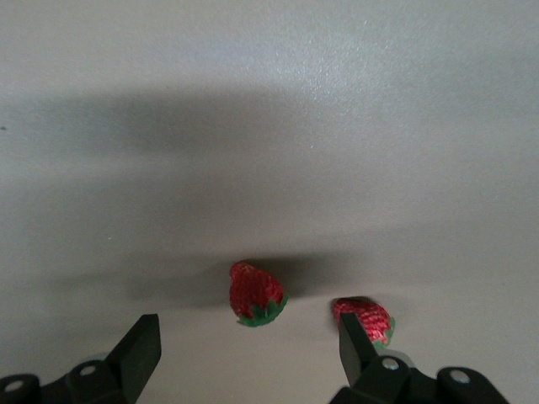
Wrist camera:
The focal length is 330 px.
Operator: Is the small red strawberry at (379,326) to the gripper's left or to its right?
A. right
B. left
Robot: A
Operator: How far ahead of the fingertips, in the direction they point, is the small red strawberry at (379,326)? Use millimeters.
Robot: 19 mm
